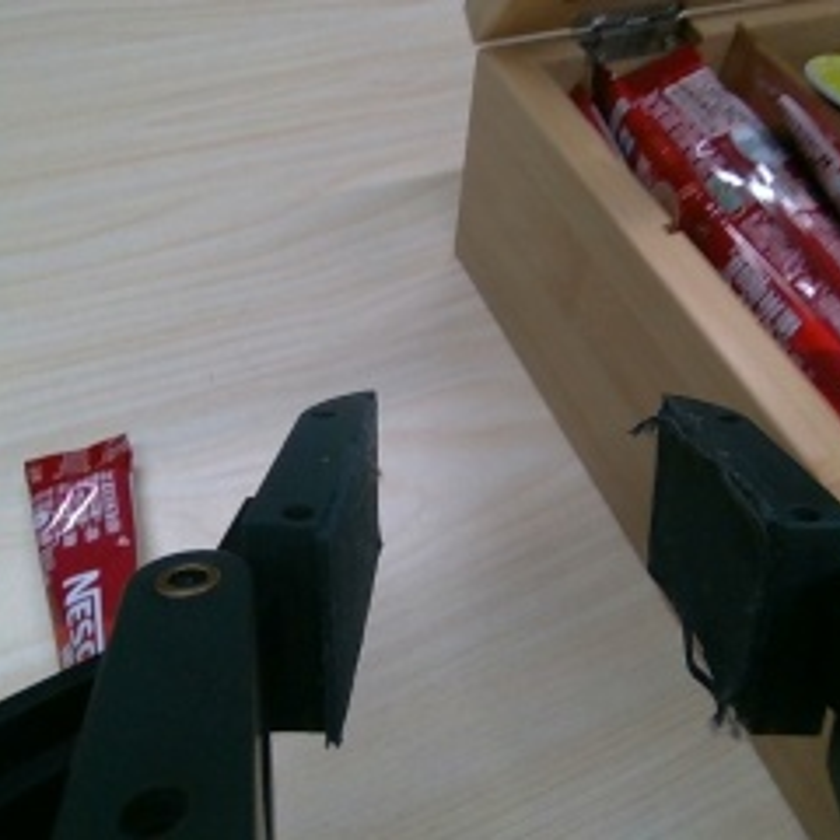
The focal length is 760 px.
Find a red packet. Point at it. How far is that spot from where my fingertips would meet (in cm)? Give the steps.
Where the fingertips would meet: pixel (519, 470), depth ≈ 11.4 cm
Red packet: pixel (75, 481), depth ≈ 19.3 cm
Ahead = object depth − fingertip depth = 19.3 − 11.4 = 7.9 cm
Right of the fingertips ≈ -10.6 cm
Down from the fingertips ≈ 0.8 cm
Straight-line distance = √(ahead² + right² + down²) = √(7.9² + (-10.6)² + 0.8²) = 13.2 cm
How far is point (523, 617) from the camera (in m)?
0.19
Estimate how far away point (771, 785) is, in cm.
17.3
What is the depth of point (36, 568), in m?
0.19
